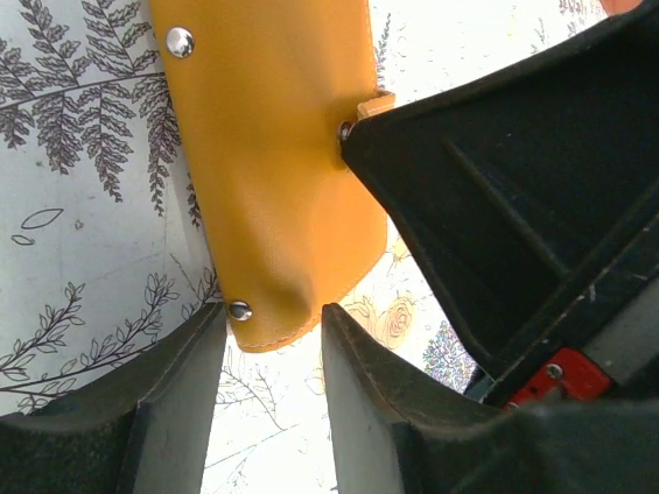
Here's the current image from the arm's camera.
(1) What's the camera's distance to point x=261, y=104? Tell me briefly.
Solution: The depth of point x=261, y=104 is 0.126 metres.
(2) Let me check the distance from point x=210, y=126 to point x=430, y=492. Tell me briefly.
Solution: The straight-line distance between point x=210, y=126 and point x=430, y=492 is 0.096 metres.
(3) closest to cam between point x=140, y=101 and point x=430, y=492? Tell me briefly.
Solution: For point x=140, y=101 versus point x=430, y=492, closer to the camera is point x=430, y=492.
